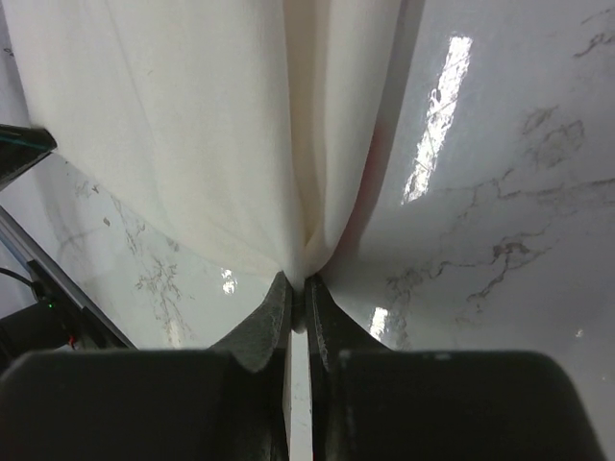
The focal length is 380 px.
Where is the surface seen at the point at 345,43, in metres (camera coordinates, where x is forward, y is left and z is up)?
(0.103, -0.011, 0.052)

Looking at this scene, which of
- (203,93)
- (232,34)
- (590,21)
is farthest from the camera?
(203,93)

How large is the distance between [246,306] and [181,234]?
0.052m

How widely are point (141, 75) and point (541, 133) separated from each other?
164mm

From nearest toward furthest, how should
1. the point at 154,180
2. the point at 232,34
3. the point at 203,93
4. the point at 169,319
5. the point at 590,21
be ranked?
the point at 590,21, the point at 232,34, the point at 203,93, the point at 154,180, the point at 169,319

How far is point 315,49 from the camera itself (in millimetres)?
112

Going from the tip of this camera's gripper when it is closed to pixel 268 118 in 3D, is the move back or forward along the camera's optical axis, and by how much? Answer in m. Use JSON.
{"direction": "back", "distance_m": 0.021}

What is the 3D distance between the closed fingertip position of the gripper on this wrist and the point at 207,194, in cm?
6.3

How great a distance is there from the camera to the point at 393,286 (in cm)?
12.9

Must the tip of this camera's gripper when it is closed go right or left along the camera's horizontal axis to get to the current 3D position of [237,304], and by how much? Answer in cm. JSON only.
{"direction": "left", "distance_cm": 3.4}

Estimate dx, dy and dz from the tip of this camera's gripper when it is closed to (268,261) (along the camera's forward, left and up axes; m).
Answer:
(0.011, 0.014, 0.008)

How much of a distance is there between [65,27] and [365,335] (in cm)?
22.6

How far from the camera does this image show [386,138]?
11.0 centimetres

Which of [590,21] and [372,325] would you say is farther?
[372,325]

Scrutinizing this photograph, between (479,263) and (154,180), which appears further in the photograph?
(154,180)

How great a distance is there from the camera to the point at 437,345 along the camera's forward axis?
12.6 centimetres

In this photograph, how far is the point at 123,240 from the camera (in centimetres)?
27.4

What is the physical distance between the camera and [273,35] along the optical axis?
0.115 metres

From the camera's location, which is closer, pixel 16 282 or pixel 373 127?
pixel 373 127

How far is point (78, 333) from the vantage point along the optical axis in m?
0.447

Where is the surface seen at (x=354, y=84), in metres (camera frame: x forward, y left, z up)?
(0.105, -0.014, 0.041)

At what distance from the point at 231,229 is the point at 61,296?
396mm

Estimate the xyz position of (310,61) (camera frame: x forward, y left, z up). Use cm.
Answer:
(11.5, -0.2, 5.2)

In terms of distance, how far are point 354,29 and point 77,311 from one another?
464 mm

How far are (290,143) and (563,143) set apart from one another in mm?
79

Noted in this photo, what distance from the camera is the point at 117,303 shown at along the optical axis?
0.338 metres

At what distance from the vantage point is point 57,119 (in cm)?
24.5
